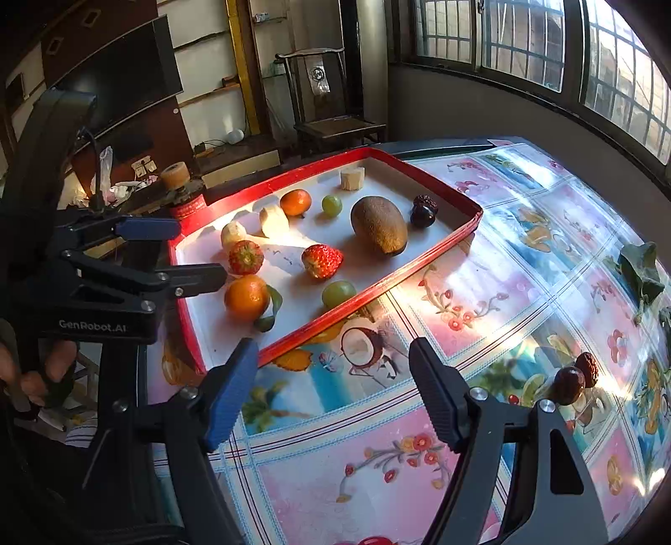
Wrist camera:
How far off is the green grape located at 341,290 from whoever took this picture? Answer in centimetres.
Around 18.4 cm.
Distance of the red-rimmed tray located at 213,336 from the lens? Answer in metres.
It's 0.187 m away.
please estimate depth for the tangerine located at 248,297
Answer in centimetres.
Approximately 17.1 cm.
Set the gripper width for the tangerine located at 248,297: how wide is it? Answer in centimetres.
Approximately 3.1 cm.
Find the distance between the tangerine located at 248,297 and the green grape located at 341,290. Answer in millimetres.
66 mm
